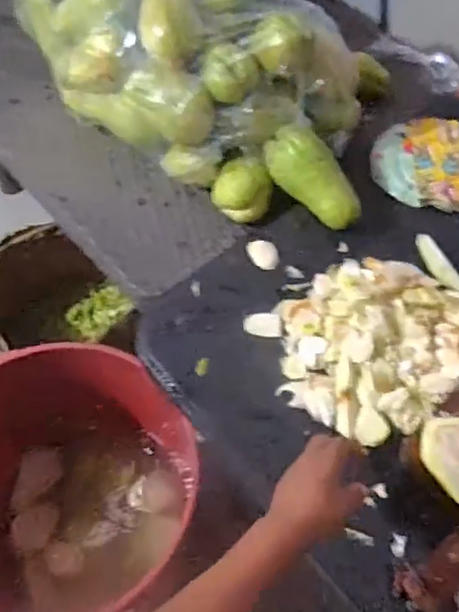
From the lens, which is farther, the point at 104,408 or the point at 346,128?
the point at 104,408

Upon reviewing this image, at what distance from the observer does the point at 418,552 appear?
0.64 meters

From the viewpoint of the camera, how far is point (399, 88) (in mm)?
1116

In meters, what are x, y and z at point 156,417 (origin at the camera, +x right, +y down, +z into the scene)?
(-0.154, 0.234, 1.233)

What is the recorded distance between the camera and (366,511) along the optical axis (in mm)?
681

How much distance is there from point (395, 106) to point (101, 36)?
57.6cm

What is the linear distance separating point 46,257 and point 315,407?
94.6cm

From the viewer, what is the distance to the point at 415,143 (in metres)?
0.97

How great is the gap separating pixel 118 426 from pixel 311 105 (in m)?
0.74

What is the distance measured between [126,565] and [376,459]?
686 millimetres

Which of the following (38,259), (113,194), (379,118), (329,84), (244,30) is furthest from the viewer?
(38,259)

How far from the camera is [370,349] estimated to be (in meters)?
0.74

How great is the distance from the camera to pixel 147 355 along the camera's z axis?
78.7 centimetres

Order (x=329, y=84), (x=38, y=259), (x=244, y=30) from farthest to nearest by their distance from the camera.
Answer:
(x=38, y=259) → (x=329, y=84) → (x=244, y=30)

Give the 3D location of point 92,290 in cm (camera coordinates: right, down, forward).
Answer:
(-35.7, -4.1, 153.3)

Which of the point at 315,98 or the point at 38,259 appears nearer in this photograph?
the point at 315,98

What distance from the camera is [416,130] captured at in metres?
1.00

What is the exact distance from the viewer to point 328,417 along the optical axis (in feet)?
2.40

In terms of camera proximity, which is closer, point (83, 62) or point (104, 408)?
point (83, 62)

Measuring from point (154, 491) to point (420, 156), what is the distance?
819mm

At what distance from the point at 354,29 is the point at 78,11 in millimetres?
1366

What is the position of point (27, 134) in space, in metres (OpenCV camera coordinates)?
(-0.372, -0.316, 1.084)

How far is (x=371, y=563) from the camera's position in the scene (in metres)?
0.65
